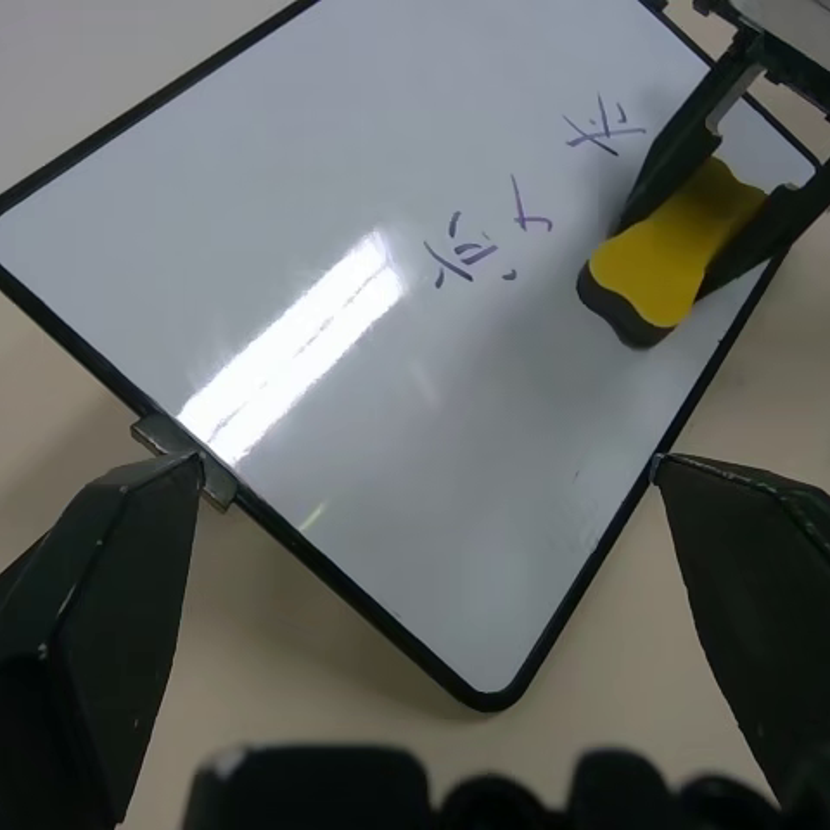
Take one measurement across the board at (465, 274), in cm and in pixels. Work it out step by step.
Actual size ≈ 18.0 cm
Endpoints: (222, 55), (657, 447)
Apparent size = sqrt((657 - 222)^2 + (447 - 55)^2) = 586 px
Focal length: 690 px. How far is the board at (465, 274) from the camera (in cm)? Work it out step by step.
Depth = focal length * actual size / apparent size = 690 * 18.0 / 586 = 21.2 cm
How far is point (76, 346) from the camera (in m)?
0.168
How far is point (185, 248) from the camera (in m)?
0.183
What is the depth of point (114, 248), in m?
0.177
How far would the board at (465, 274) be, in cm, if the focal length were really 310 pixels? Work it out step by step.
Depth = focal length * actual size / apparent size = 310 * 18.0 / 586 = 9.5 cm
